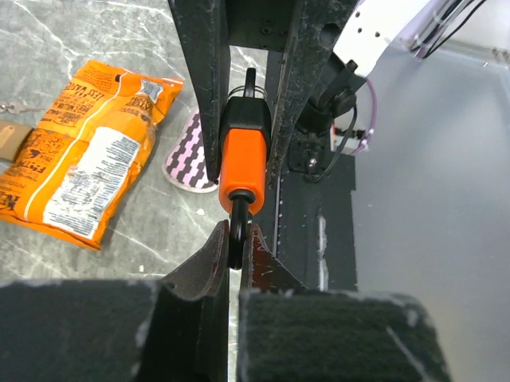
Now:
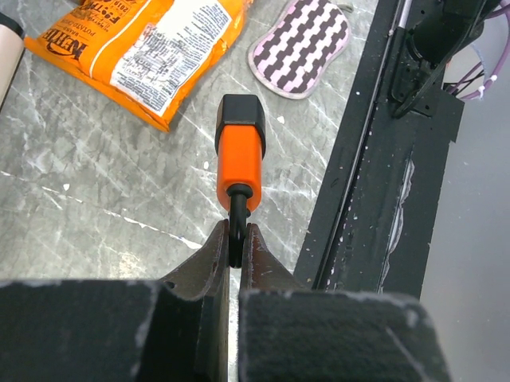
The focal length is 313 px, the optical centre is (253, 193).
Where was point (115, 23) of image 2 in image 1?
[42, 172]
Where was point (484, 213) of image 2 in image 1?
[398, 243]
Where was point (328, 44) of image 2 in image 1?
hidden
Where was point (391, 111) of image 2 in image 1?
[294, 179]
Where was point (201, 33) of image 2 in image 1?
[116, 162]
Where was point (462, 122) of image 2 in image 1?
[357, 172]
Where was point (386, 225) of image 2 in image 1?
[314, 278]
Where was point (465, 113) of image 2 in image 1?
[357, 165]
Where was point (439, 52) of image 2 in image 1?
[317, 125]
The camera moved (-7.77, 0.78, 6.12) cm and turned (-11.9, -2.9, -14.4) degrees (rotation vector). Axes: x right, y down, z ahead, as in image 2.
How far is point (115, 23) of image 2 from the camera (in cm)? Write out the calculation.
Match in image 1: (42, 172)
Lens distortion: small
Corrected for the turn = (42, 172) rotated by (11.9, 2.9, 14.4) degrees = (74, 55)
Shift in x = 74 − 115 = -41 px
Pixels from centre = 74 − 253 = -179 px
Depth = (focal length × move right − pixels from centre × move ahead) ÷ shift = (313 × (-7.77) − (-179) × 6.12) ÷ (-41) = (-2432.01 − (-1095.48)) ÷ (-41) = -1336.53 ÷ (-41) = 32.6 cm
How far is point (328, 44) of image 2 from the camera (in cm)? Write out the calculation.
Match in image 1: hidden, so can't triangulate
Estimated depth ≈ 38.8 cm
